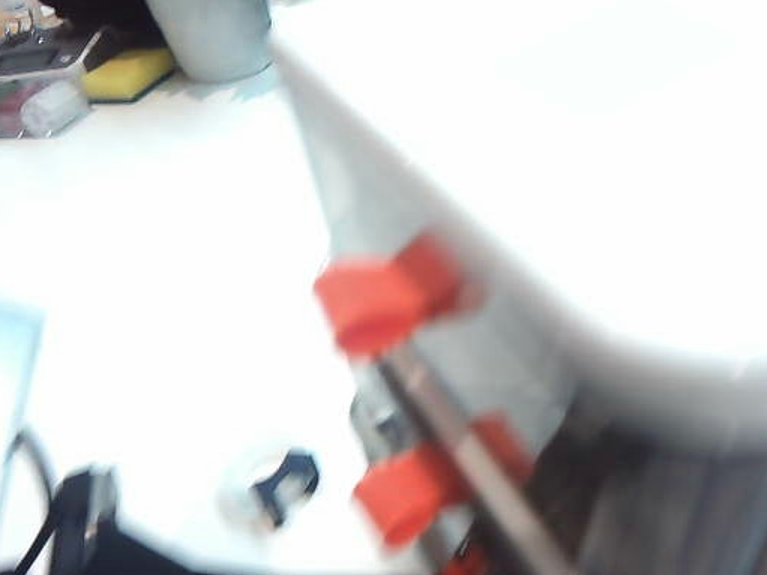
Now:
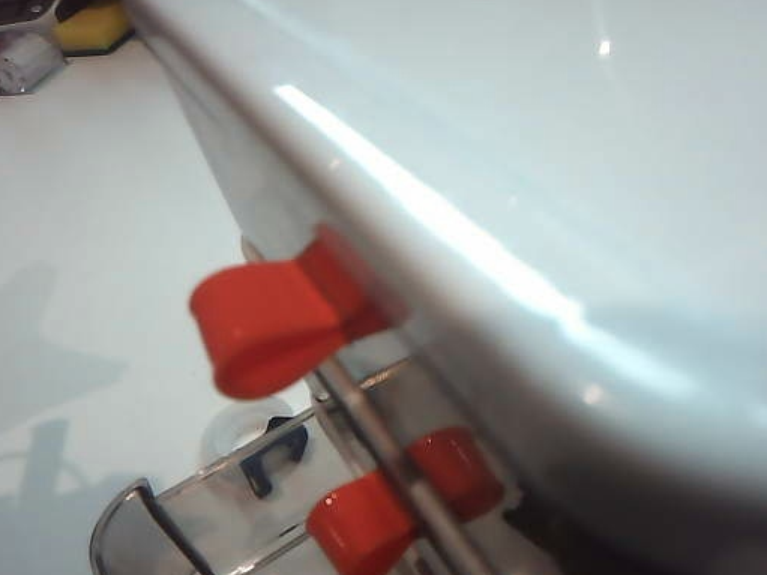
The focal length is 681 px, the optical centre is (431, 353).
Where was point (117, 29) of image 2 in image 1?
[141, 79]
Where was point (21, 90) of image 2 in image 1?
[48, 133]
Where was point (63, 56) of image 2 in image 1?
[89, 103]
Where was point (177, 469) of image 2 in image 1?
[195, 497]
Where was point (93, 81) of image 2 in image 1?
[118, 129]
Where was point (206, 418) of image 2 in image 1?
[224, 449]
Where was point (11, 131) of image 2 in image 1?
[36, 172]
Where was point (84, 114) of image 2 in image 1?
[109, 159]
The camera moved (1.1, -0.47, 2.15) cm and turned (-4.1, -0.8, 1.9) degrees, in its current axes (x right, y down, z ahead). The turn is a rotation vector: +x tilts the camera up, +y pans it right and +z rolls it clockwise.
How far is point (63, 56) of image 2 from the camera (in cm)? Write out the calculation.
Match in image 1: (89, 103)
Lens distortion: small
With the camera's turn undone = (89, 103) rotated by (4.1, 0.8, -1.9) degrees = (82, 60)
Parallax in x = 82 - 63 = 19 px
Pixels from centre = 82 - 431 = -349 px
Depth = (focal length * move right - pixels from centre * move ahead) / parallax = (681 * 1.1 - (-349) * 2.15) / 19 = (749.1 - (-750.35)) / 19 = 1499.45 / 19 = 78.9 cm
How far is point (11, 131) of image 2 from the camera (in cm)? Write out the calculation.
Match in image 1: (36, 172)
Lens distortion: small
With the camera's turn undone = (36, 172) rotated by (4.1, 0.8, -1.9) degrees = (34, 134)
Parallax in x = 34 - 11 = 23 px
Pixels from centre = 34 - 431 = -397 px
Depth = (focal length * move right - pixels from centre * move ahead) / parallax = (681 * 1.1 - (-397) * 2.15) / 23 = (749.1 - (-853.55)) / 23 = 1602.65 / 23 = 69.7 cm
